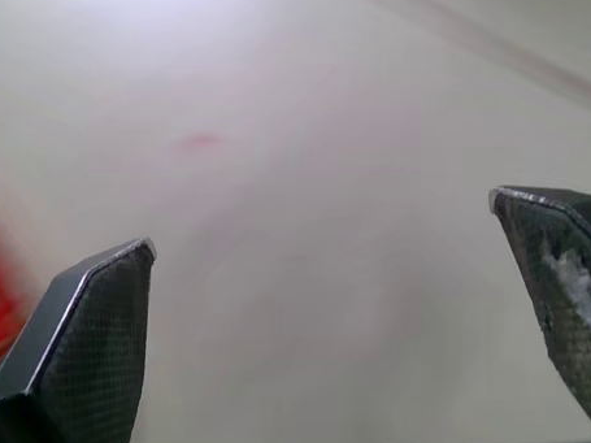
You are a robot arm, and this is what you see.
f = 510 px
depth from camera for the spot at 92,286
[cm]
Somewhere near 7.6 cm.
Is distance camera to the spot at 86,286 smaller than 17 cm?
yes
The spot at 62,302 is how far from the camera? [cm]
7.0 cm from the camera.
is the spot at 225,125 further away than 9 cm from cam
yes
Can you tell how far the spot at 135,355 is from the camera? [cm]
That's 9.0 cm.
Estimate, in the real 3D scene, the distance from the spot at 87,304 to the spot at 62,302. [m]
It's about 0.004 m.
